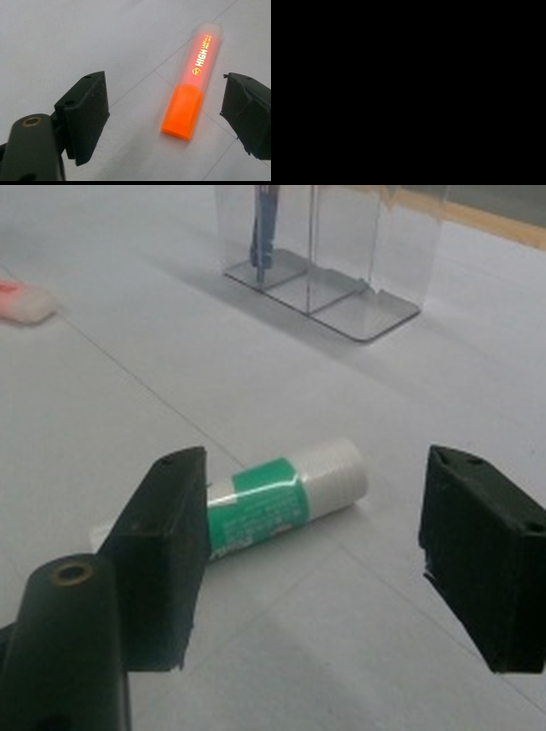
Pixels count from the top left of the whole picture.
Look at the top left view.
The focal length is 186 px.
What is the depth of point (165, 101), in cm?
16.2
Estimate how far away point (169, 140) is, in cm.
14.7
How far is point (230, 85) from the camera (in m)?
0.102
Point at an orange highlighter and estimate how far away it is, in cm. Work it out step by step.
Position in the image: (194, 85)
Opposite edges: (181, 76), (207, 84)
Apparent size = √((207 − 181)² + (84 − 76)²) = 27 px
Physical size ≈ 2.3 cm
Distance from the camera = focal length × physical size / apparent size = 186 × 2.3 / 27 = 15.8 cm
